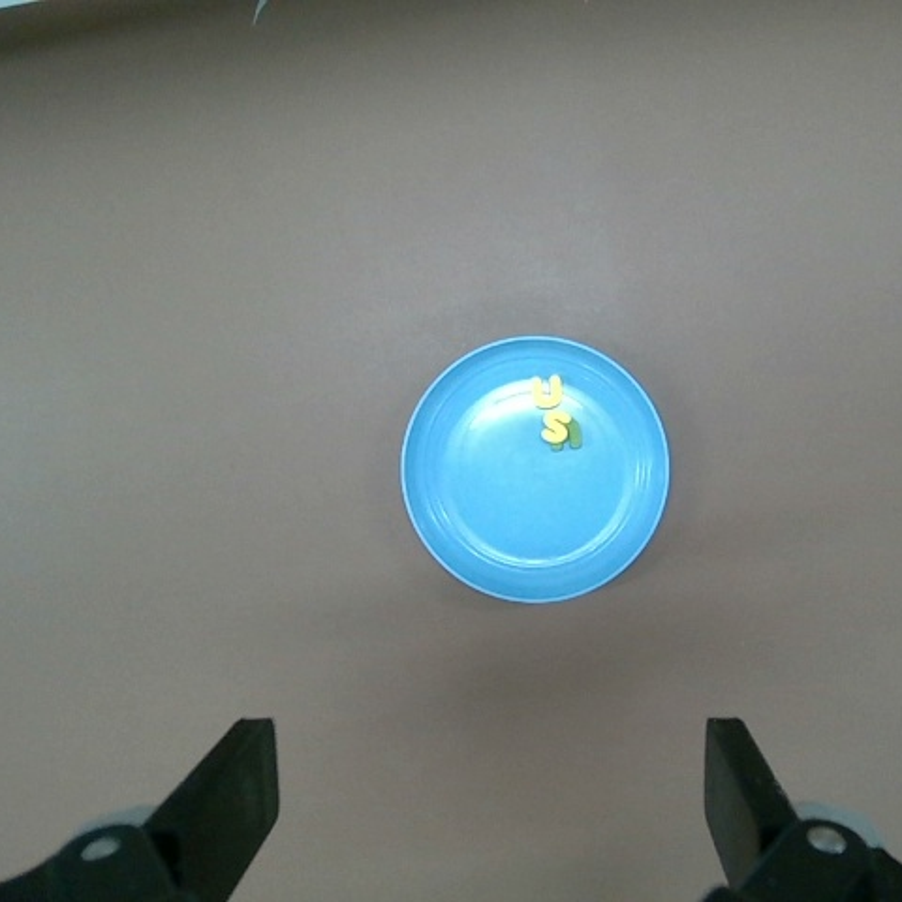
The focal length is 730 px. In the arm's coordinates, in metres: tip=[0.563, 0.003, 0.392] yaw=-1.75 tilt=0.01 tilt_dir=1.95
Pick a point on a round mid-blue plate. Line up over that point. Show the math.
Round mid-blue plate: at (536, 474)
Where the gripper would land: (531, 492)
Error right in the picture: about 0.004 m
Error up in the picture: about 0.014 m
Picture right, in the arm's axes = (cos(yaw), sin(yaw)) = (cos(-1.75), sin(-1.75)) = (-0.178, -0.984)
Picture up, in the arm's axes = (-sin(yaw), cos(yaw)) = (0.984, -0.178)
Move = error right * picture right + error up * picture up = 0.004 * (-0.178, -0.984) + 0.014 * (0.984, -0.178) = (0.013, -0.006) m
Target = tip + move = (0.563, 0.003) + (0.013, -0.006) = (0.576, -0.003) m
Distance to move = sqrt(0.013^2 + (-0.006)^2) = 0.014 m
Lined up before the move (within 0.02 m)? 0.014 < 0.02, so yes
